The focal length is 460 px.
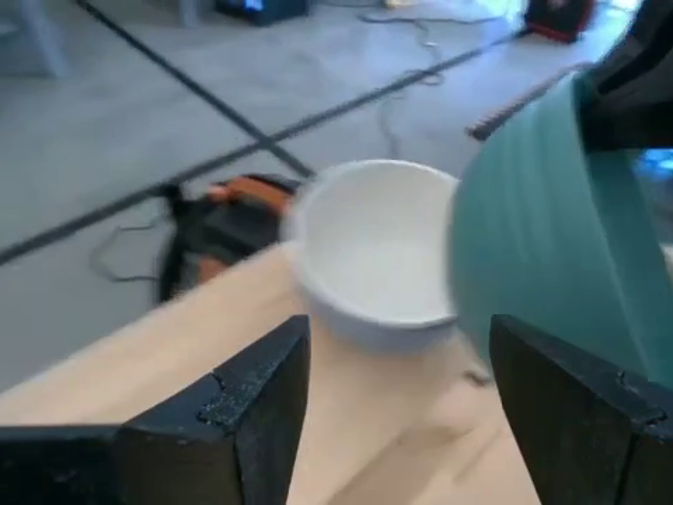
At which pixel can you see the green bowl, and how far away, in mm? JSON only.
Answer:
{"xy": [567, 240], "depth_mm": 139}

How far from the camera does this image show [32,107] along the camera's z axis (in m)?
2.309

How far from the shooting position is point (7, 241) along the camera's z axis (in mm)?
1682

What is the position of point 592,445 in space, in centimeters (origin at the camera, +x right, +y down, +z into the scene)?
(3.9, 2.9, 6.6)

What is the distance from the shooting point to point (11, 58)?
96.51 inches

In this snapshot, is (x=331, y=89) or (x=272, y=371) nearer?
(x=272, y=371)

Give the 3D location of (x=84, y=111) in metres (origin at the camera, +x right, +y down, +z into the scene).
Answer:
(-1.251, -0.702, 2.320)

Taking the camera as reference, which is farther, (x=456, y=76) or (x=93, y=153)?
(x=456, y=76)

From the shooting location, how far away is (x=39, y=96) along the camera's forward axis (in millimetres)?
2390

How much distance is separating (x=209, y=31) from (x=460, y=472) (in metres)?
3.255

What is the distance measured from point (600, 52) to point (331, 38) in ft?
6.707

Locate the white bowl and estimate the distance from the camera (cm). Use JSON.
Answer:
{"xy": [377, 260], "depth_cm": 37.7}

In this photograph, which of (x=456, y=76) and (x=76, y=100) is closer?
(x=76, y=100)

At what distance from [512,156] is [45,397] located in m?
0.335

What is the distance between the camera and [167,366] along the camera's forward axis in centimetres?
34.1

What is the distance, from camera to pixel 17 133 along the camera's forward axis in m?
2.148

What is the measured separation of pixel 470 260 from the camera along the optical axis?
17.1 cm

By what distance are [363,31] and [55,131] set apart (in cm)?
211.7

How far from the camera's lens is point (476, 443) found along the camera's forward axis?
459mm
